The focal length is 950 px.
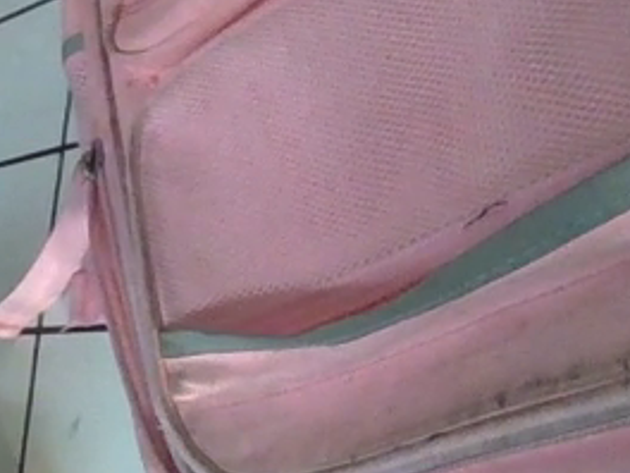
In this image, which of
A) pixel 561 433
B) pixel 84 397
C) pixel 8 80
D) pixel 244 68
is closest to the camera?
pixel 561 433

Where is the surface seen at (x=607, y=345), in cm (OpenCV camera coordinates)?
(6.1, 2.3, 20.9)

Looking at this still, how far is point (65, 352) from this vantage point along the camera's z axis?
18.13 inches

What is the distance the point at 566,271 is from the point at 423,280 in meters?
0.035

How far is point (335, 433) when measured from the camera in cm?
24.6

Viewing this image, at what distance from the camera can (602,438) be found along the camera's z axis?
0.211 metres

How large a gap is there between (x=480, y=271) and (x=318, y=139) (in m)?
0.071

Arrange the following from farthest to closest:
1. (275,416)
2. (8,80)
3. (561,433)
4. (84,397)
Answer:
(8,80), (84,397), (275,416), (561,433)

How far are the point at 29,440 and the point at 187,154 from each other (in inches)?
9.06

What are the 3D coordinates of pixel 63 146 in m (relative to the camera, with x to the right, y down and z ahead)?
(-0.138, -0.049, 0.502)

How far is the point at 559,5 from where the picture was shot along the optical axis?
24.0 cm

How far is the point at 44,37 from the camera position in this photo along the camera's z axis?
53.9 cm

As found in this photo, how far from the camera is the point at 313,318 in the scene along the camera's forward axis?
26.0 centimetres

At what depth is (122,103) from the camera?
33.8 centimetres

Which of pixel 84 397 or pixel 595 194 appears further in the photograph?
pixel 84 397

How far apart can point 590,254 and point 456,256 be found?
3.2 centimetres

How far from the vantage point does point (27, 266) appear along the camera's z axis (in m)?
0.498

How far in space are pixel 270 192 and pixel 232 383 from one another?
0.057m

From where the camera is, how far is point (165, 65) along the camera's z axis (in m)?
0.332

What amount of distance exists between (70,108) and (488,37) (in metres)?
0.312

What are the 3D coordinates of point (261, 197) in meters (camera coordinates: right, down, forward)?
(-0.016, -0.012, 0.282)

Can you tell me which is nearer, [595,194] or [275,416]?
[595,194]

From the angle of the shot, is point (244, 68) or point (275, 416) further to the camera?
point (244, 68)
